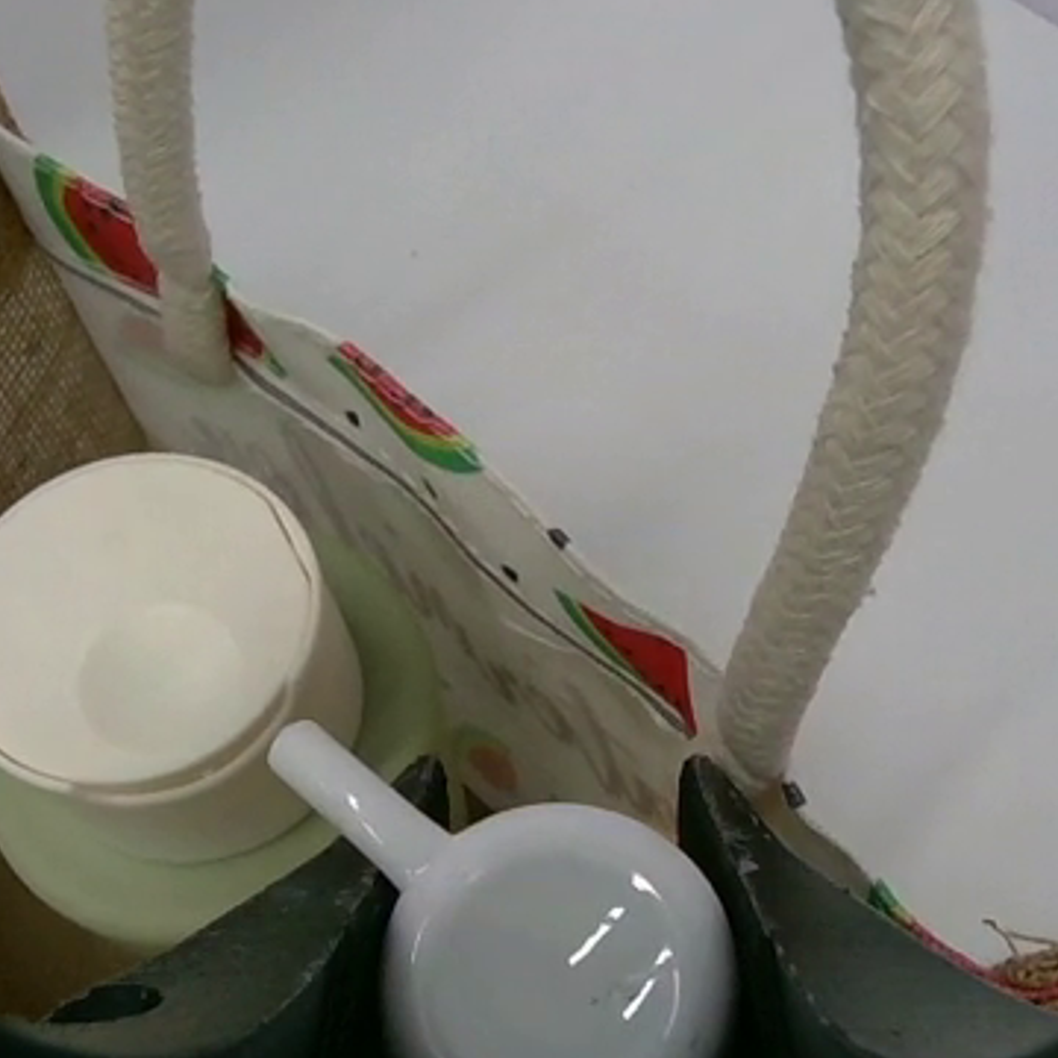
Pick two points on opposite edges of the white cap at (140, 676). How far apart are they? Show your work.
True size ≈ 4.4 cm
Edges: (67, 792), (261, 488)
Size in pixels = √((261 − 67)² + (792 − 488)²) = 361 px
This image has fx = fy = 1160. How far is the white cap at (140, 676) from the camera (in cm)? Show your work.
Depth = focal length × true size / size in pixels = 1160 × 4.4 / 361 = 14.1 cm
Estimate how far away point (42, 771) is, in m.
0.134
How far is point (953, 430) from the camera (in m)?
0.350
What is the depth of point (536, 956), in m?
0.096
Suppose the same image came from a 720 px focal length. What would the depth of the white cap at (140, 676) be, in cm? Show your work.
Depth = focal length × true size / size in pixels = 720 × 4.4 / 361 = 8.8 cm
